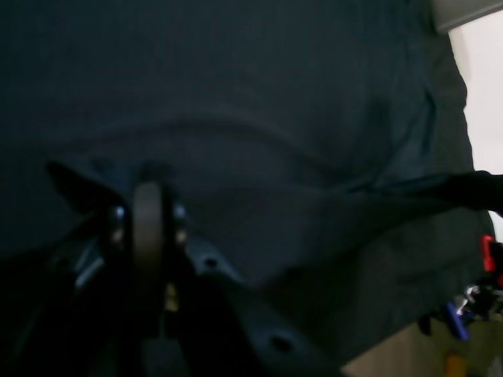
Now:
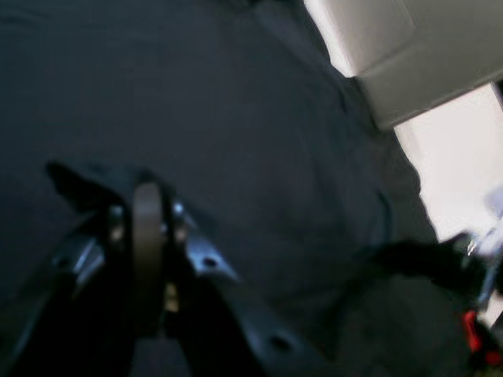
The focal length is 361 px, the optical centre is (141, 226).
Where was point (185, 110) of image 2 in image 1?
out of view
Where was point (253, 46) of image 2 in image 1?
out of view
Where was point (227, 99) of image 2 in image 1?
out of view
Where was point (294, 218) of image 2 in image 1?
[338, 82]
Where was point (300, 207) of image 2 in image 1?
[346, 74]
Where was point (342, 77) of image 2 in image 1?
out of view
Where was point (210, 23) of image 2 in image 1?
out of view
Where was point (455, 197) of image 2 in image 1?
[497, 125]
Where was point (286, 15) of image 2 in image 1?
out of view
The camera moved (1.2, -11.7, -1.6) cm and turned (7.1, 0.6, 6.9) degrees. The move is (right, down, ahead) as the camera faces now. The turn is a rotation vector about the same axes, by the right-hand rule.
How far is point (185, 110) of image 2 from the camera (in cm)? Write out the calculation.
Same point in image 1: out of view, so can't triangulate
Depth by eye ≈ 36.8 cm
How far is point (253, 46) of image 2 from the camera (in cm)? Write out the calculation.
Same point in image 1: out of view, so can't triangulate
Depth by eye ≈ 46.1 cm
